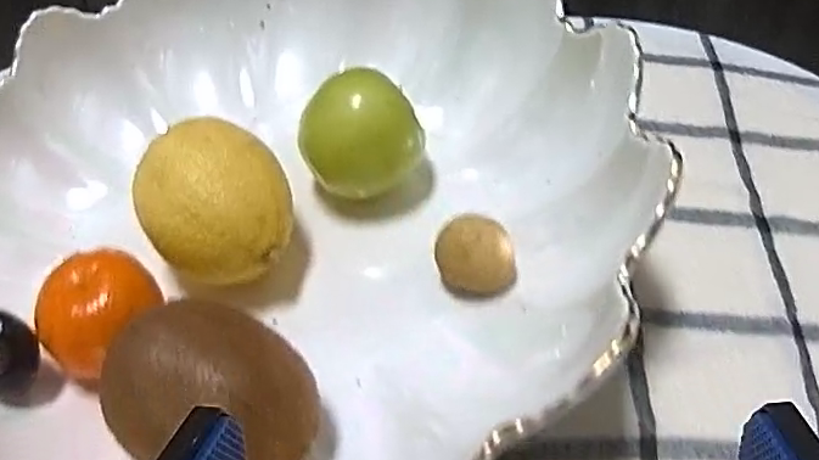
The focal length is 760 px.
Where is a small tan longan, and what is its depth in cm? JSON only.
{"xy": [476, 256], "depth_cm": 25.0}
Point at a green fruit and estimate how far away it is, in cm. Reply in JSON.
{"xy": [360, 133], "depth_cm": 26.6}
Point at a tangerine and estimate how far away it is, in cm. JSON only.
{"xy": [94, 302], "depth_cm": 21.8}
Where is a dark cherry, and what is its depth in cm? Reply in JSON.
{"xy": [1, 354], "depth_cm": 20.5}
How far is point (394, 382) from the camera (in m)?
0.24
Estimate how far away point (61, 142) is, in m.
0.29
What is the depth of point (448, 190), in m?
0.30
